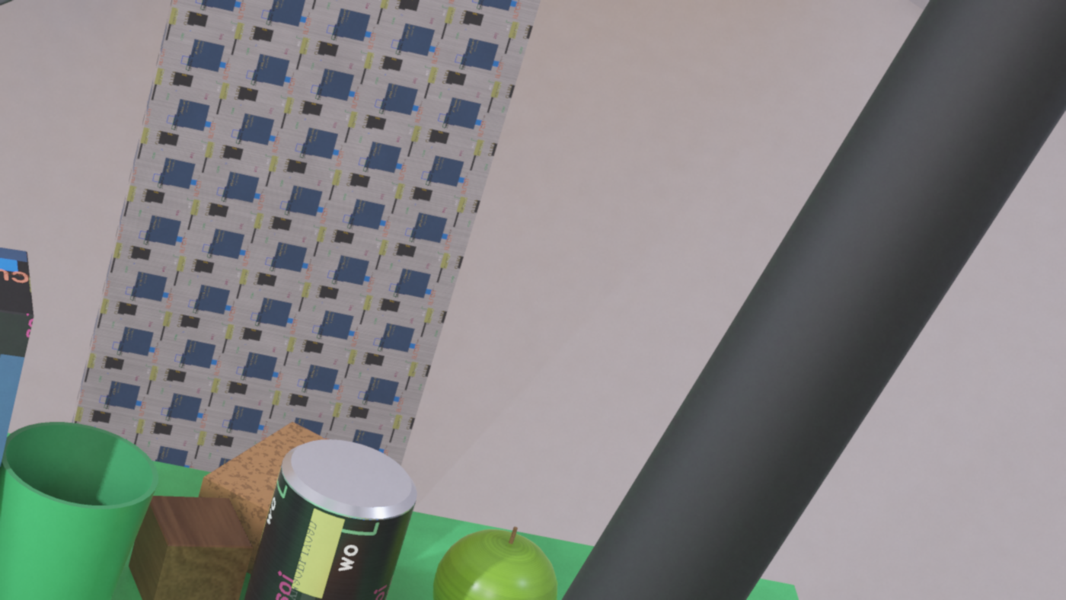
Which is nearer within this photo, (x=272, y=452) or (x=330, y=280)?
(x=272, y=452)

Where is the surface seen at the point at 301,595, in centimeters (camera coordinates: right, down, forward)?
(-12.2, 15.6, 142.0)

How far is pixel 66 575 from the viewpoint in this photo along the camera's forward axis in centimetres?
136.1

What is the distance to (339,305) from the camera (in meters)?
2.98

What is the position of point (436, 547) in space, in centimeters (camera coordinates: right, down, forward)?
(-5.7, 14.7, 160.2)

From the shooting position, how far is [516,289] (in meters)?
3.87

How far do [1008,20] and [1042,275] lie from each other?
3.58 m

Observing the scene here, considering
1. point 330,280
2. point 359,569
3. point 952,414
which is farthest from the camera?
point 952,414

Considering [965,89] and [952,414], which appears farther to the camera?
[952,414]

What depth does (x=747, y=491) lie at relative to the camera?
1.05 m

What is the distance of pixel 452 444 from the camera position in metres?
3.41

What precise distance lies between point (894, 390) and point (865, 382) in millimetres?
2912

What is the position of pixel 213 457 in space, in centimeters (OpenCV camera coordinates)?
(-36.3, 18.0, 305.5)

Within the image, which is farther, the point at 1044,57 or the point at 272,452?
the point at 272,452

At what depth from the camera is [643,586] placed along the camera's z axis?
1.08 meters

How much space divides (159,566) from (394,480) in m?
0.14

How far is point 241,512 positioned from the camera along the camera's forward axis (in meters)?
1.51

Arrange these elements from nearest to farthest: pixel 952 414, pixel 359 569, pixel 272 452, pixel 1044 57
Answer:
pixel 1044 57
pixel 359 569
pixel 272 452
pixel 952 414

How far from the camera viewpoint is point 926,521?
11.751ft

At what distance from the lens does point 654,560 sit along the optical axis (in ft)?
3.52

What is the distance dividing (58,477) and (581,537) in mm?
1913

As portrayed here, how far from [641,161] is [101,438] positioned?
3.07 meters

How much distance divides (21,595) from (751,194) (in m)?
3.15
